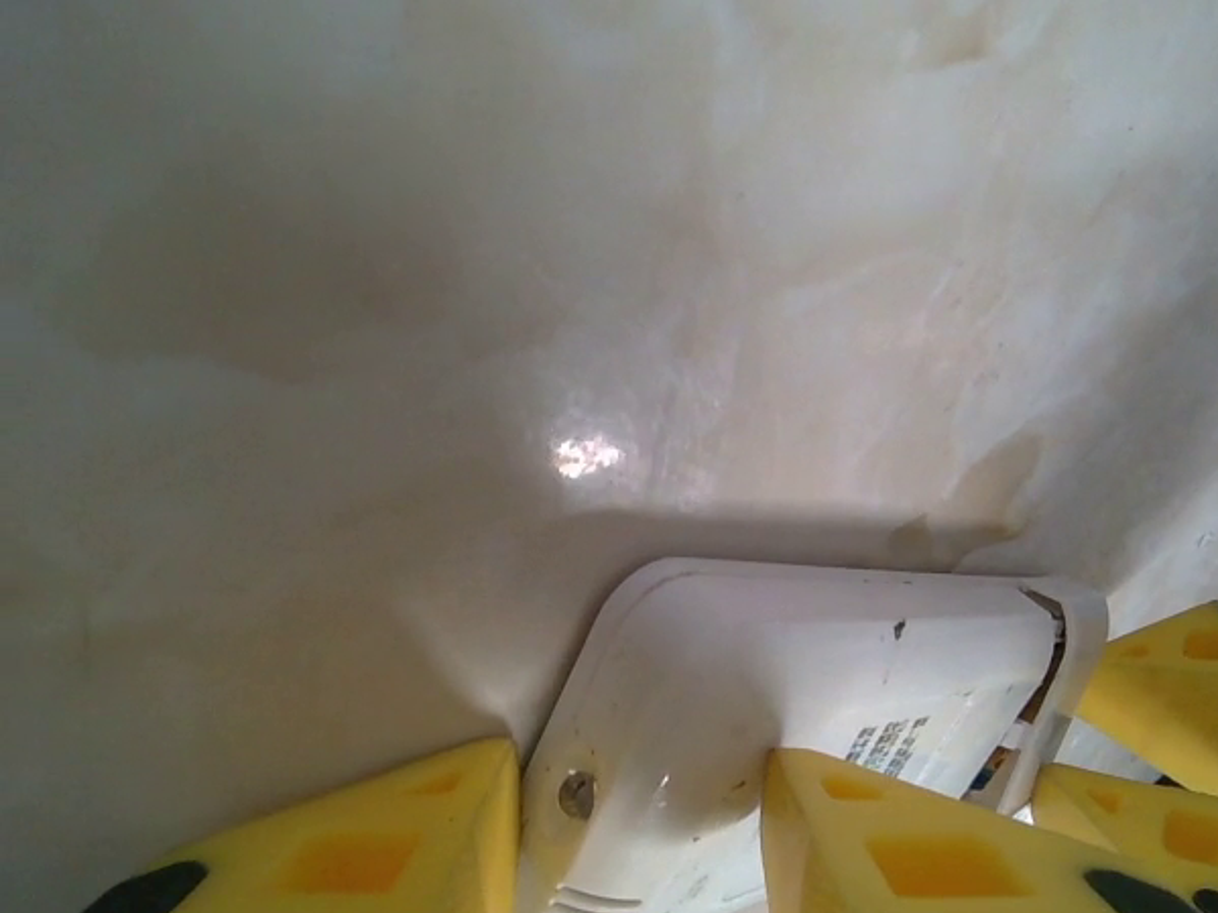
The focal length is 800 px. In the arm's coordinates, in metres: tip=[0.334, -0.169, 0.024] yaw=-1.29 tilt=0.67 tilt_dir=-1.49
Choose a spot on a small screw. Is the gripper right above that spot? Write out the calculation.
Small screw: pixel (580, 796)
Going straight down, the gripper lands at: (644, 786)
Error right in the picture ≈ -0.009 m
Error up in the picture ≈ 0.007 m
Picture right, in the arm's axes = (cos(yaw), sin(yaw)) = (cos(-1.29), sin(-1.29)) = (0.277, -0.961)
Picture up, in the arm's axes = (-sin(yaw), cos(yaw)) = (0.961, 0.277)
Move = error right · picture right + error up · picture up = -0.009 · (0.277, -0.961) + 0.007 · (0.961, 0.277) = (0.004, 0.011) m
Target = tip + move = (0.334, -0.169) + (0.004, 0.011) = (0.338, -0.158) m
Length of the move = √(0.004² + 0.011²) = 0.012 m
Lined up (within 0.02 m)? 0.012 < 0.02, so yes
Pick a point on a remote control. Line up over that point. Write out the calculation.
Remote control: pixel (814, 651)
Going straight down, the gripper lands at: (644, 786)
Error right in the picture ≈ 0.019 m
Error up in the picture ≈ 0.016 m
Picture right, in the arm's axes = (cos(yaw), sin(yaw)) = (cos(-1.29), sin(-1.29)) = (0.277, -0.961)
Picture up, in the arm's axes = (-sin(yaw), cos(yaw)) = (0.961, 0.277)
Move = error right · picture right + error up · picture up = 0.019 · (0.277, -0.961) + 0.016 · (0.961, 0.277) = (0.021, -0.014) m
Target = tip + move = (0.334, -0.169) + (0.021, -0.014) = (0.355, -0.183) m
Length of the move = √(0.021² + (-0.014)²) = 0.025 m
Lined up before moving (within 0.02 m)? 0.025 ≥ 0.02, so no
